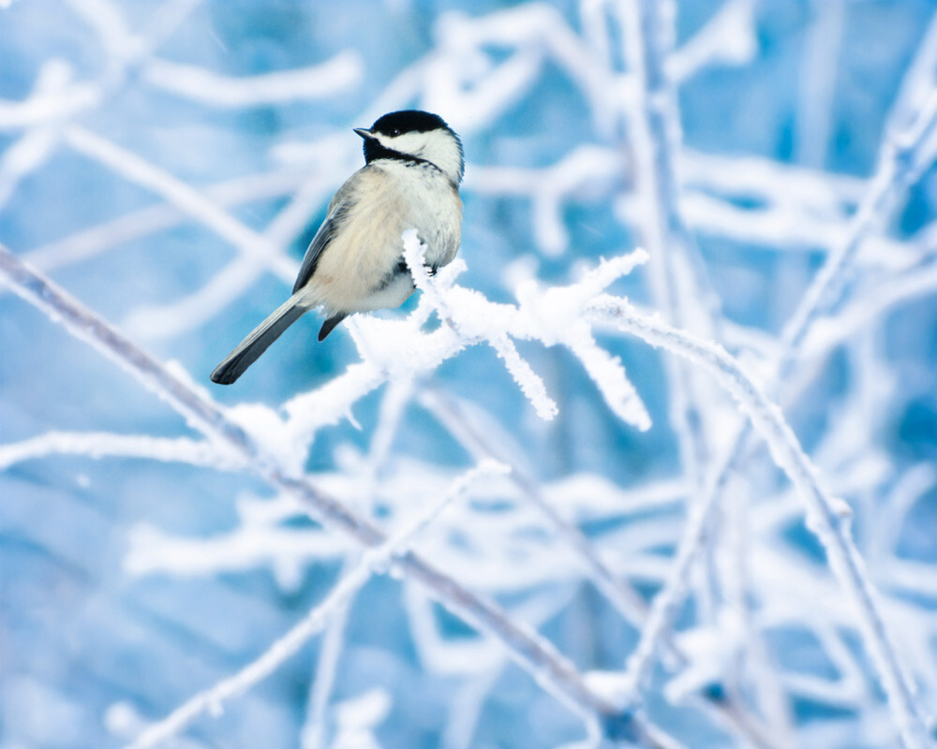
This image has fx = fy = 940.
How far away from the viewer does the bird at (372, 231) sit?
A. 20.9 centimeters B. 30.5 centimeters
B
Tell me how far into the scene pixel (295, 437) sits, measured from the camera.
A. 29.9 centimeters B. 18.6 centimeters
A
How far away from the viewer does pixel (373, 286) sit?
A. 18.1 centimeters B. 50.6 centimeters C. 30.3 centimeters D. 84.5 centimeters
C
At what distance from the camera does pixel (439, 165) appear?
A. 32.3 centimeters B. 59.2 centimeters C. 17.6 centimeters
A
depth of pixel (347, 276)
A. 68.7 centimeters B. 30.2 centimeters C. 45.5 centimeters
B
